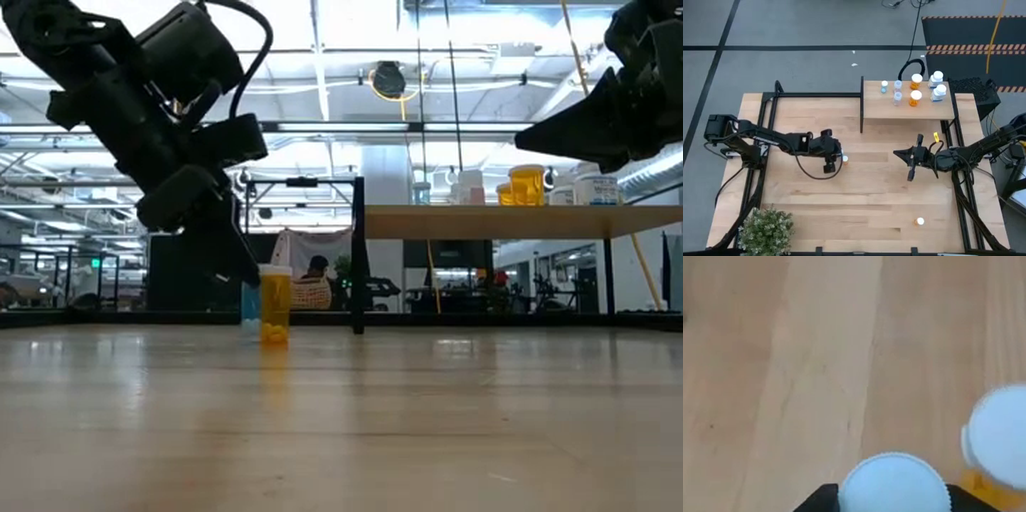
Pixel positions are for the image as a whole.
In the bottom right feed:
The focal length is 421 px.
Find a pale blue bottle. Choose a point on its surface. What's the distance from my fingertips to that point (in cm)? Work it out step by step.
Where the fingertips would meet: at (889, 510), depth ≈ 11.0 cm
Pale blue bottle: at (894, 508), depth ≈ 9.1 cm
Ahead = object depth - fingertip depth = 9.1 - 11.0 = -1.9 cm
Right of the fingertips ≈ -0.1 cm
Down from the fingertips ≈ -0.4 cm
Total distance = √(ahead² + right² + down²) = √((-1.9)² + (-0.1)² + (-0.4)²) = 1.9 cm
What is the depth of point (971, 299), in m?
0.181
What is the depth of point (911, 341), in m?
0.179
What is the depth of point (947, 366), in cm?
17.3
